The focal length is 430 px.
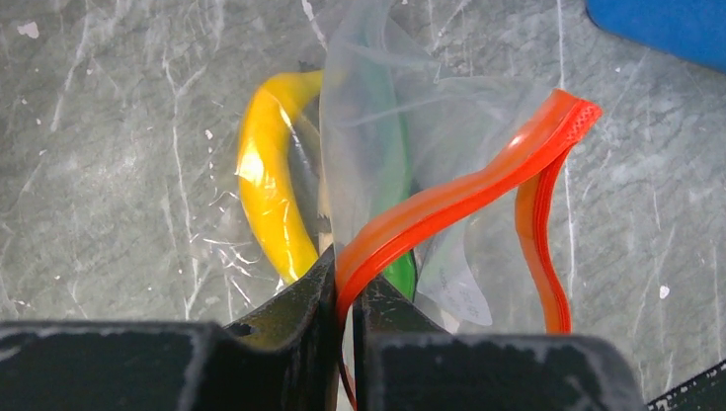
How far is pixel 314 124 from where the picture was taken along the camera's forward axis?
11.49 inches

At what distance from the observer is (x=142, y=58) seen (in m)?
0.292

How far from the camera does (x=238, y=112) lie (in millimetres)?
299

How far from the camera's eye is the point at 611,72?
1.098 feet

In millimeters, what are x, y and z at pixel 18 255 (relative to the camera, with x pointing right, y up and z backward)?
(-227, -33, -279)

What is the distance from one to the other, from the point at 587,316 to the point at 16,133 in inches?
16.84

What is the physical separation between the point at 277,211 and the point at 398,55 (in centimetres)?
14.4

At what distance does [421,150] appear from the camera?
30.6cm

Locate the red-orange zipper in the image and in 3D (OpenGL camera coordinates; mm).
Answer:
(462, 194), at (23, 3, -97)

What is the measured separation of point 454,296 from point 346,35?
0.207 m

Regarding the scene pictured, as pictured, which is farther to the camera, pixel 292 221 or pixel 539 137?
pixel 292 221

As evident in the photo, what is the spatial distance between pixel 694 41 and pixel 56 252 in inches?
18.53

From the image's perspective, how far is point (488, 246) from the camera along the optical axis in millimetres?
319

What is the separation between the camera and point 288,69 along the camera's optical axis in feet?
0.997

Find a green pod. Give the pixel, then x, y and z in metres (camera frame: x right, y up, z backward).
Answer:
(395, 154), at (0.023, 0.036, -0.300)

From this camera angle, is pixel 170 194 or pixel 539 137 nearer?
pixel 539 137

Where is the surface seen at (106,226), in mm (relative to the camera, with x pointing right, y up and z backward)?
(-173, -14, -287)

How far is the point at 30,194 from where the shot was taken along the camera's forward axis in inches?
11.07
